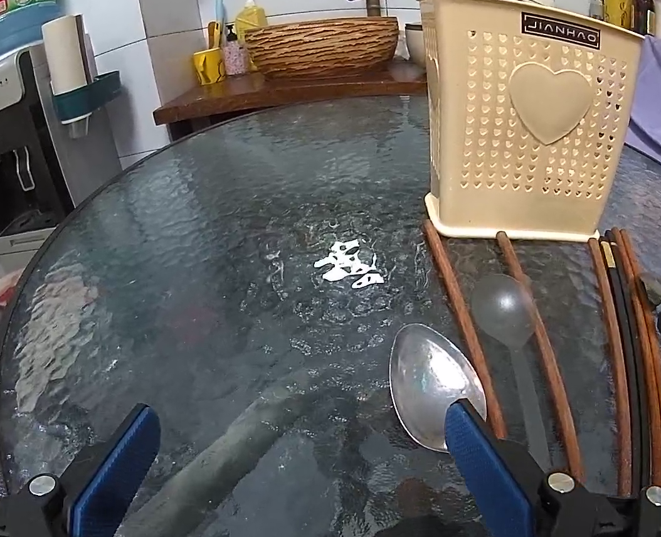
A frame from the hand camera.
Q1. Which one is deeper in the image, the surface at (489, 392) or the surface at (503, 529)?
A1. the surface at (489, 392)

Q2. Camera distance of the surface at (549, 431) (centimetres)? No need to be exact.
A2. approx. 13 cm

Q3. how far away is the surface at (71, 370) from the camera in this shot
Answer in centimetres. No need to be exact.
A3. approx. 18 cm

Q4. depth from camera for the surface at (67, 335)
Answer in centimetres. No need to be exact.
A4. approx. 20 cm

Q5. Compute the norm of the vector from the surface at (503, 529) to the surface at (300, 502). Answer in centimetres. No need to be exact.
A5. approx. 8 cm

